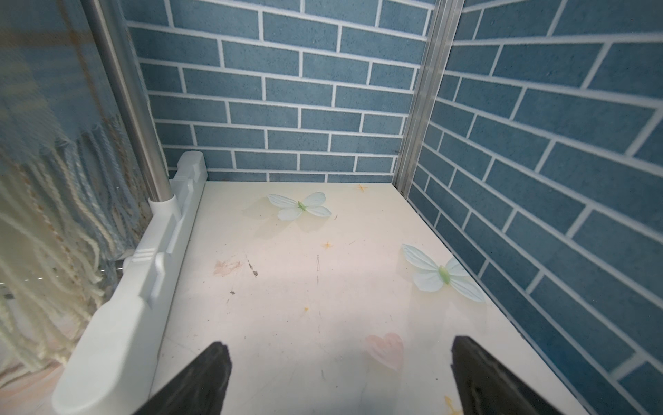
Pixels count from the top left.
viewer distance to the spot at x=190, y=243 = 310 mm
distance from the spot at x=511, y=244 to the spot at x=190, y=243 = 452 mm
the spot at x=431, y=297 camera distance = 286 mm
depth of the spot at x=433, y=145 = 491 mm
depth of the spot at x=297, y=208 = 417 mm
depth order the spot at x=511, y=244 vs the spot at x=589, y=108 - farther = the spot at x=511, y=244
the spot at x=388, y=295 → the spot at x=431, y=297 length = 54 mm
